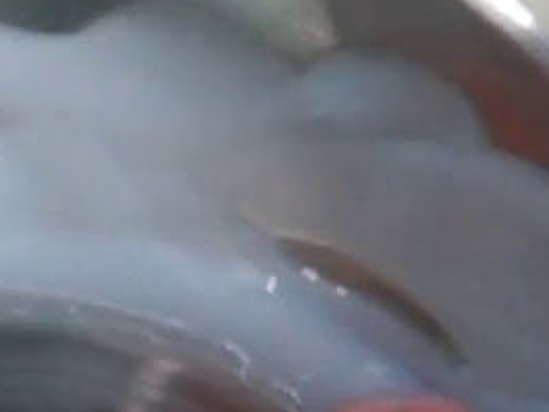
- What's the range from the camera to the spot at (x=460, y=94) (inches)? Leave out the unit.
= 4.5
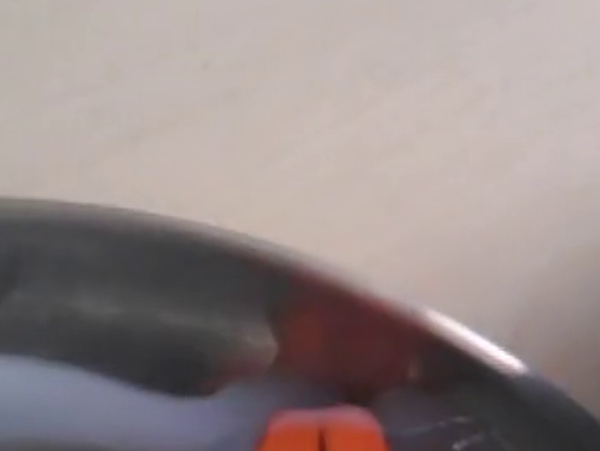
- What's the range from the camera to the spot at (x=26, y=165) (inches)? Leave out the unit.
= 4.8
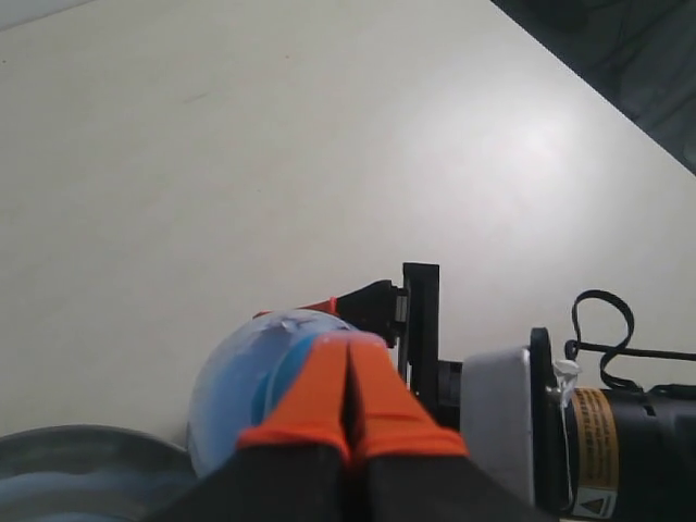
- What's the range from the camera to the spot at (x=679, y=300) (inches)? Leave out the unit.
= 22.2
